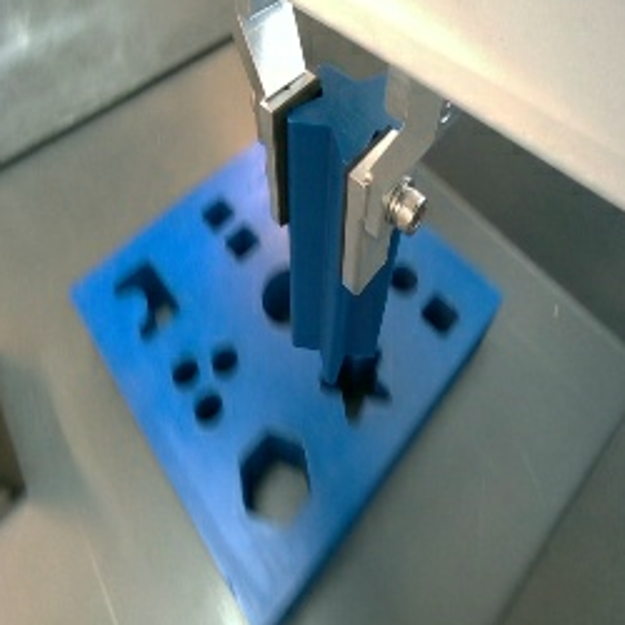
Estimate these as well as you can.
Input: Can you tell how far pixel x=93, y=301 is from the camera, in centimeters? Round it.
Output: 28 centimeters.
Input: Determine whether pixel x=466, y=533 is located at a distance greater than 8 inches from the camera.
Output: Yes.
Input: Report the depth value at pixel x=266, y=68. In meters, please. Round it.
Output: 0.12 meters.
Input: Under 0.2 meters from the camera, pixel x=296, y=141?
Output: Yes.
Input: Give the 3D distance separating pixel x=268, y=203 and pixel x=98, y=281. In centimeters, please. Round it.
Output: 14 centimeters.
